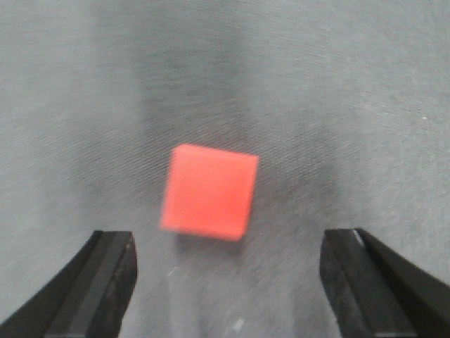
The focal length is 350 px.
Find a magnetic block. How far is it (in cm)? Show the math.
Position in the image: (211, 181)
Edge pixels: (167, 185), (251, 199)
Size in the image = √((251 − 167)² + (199 − 185)²) = 85 px
Real size ≈ 3.6 cm
Depth = focal length × real size ÷ size in the image = 350 × 3.6 ÷ 85 = 14.8 cm
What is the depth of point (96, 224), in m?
0.18
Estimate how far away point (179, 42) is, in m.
0.18
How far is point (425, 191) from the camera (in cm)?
17.6
